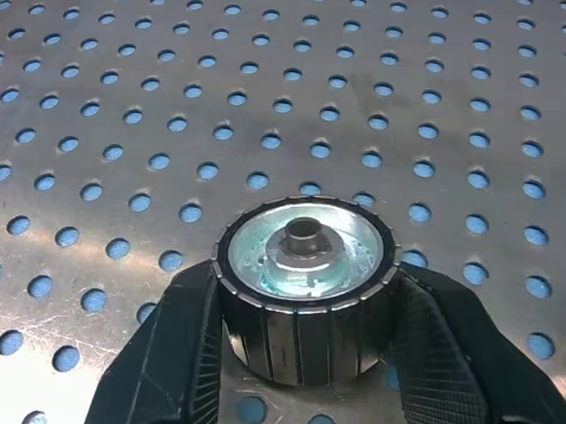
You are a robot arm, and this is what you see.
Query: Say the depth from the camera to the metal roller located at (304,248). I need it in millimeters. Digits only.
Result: 93
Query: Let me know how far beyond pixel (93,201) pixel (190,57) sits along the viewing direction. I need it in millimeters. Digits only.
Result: 41
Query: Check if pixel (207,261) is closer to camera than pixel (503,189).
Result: Yes
